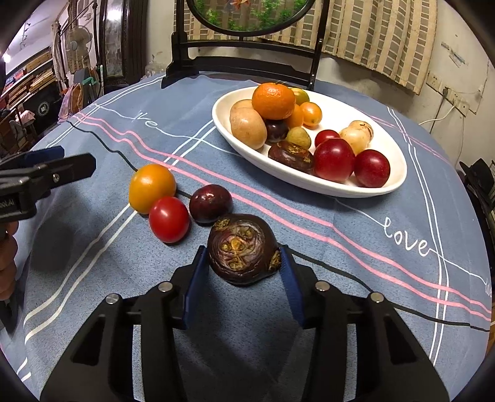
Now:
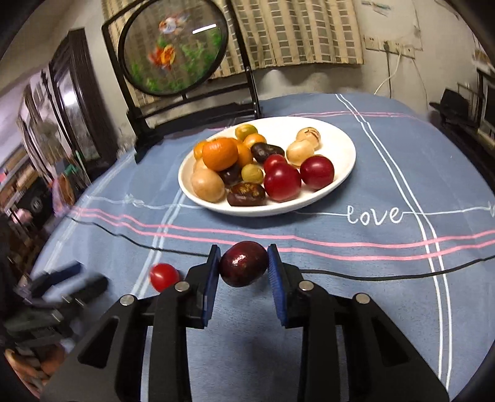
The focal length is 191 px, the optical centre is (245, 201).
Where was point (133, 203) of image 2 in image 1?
[145, 123]
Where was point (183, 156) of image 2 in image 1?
[219, 94]
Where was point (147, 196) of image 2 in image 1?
[163, 120]
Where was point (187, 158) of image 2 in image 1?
[225, 96]
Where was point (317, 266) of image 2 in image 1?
[350, 269]
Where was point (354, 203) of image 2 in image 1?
[392, 217]
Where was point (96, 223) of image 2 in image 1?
[95, 133]
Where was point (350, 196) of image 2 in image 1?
[390, 209]
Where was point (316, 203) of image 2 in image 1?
[359, 200]
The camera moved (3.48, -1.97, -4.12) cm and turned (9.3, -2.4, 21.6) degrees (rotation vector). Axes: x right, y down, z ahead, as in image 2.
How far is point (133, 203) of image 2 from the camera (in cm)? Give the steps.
In image 1: (145, 123)
Lens distortion: too large to triangulate
Estimated depth ≈ 28.5 cm
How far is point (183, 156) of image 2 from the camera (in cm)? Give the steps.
In image 1: (219, 94)
Lens distortion: too large to triangulate
Estimated depth ≈ 36.5 cm
